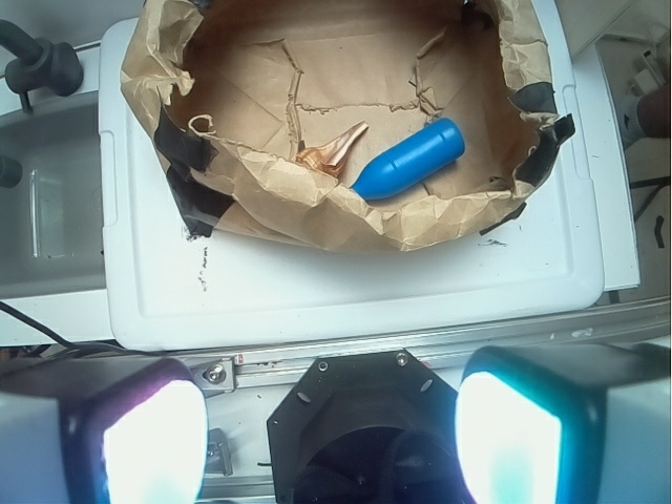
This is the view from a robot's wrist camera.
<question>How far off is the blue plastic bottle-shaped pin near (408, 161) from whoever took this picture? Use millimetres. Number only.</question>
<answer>257</answer>
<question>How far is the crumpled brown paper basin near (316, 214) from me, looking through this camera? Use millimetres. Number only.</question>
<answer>178</answer>
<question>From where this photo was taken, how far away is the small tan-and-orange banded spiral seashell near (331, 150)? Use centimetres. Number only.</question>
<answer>27.0</answer>
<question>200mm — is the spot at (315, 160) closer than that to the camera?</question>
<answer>No</answer>
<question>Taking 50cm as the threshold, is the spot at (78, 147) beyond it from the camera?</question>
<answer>No</answer>
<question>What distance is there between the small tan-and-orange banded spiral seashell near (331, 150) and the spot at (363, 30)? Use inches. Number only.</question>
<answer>4.6</answer>
